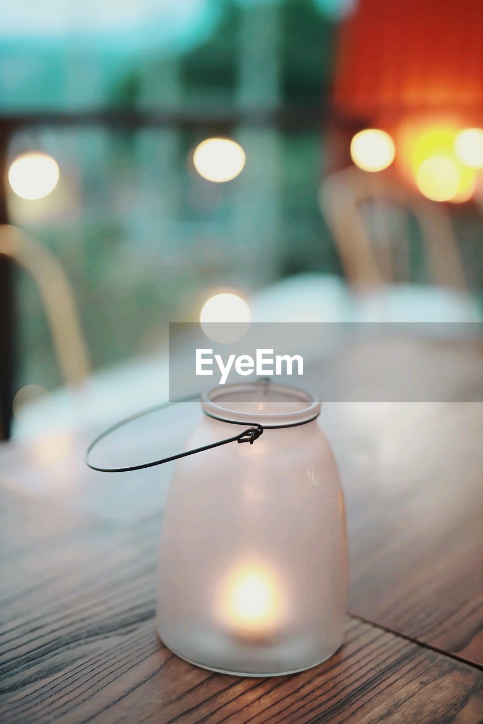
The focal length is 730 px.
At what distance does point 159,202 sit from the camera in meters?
2.81

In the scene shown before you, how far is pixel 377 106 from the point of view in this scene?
3.62 m

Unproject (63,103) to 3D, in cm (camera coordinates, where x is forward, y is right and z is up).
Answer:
(253, -61, 89)

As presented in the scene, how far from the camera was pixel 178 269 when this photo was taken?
112 inches

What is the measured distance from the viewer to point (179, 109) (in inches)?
96.0

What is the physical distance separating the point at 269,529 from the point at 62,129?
173 cm

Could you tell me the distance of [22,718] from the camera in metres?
0.37

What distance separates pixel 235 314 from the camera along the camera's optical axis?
246cm

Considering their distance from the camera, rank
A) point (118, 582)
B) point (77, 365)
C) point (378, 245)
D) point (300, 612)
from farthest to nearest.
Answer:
point (378, 245) → point (77, 365) → point (118, 582) → point (300, 612)

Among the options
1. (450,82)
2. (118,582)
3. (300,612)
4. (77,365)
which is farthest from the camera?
(450,82)

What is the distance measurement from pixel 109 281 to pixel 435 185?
148 centimetres

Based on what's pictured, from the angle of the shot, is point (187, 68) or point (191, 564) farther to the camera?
point (187, 68)

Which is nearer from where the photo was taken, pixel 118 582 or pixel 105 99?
pixel 118 582

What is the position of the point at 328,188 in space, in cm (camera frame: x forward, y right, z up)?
(225, 27, 53)

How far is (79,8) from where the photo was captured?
2506 mm

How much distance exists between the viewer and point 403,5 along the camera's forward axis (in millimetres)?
3498

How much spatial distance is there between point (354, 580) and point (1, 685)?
250 millimetres

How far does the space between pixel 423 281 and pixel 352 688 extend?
7.08 feet

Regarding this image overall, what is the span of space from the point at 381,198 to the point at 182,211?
1000 millimetres

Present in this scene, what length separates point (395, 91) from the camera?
3.64 m

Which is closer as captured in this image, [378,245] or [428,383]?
[428,383]

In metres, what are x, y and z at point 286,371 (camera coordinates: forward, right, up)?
(1.09, 0.07, -0.01)

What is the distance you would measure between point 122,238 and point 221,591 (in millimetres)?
2381
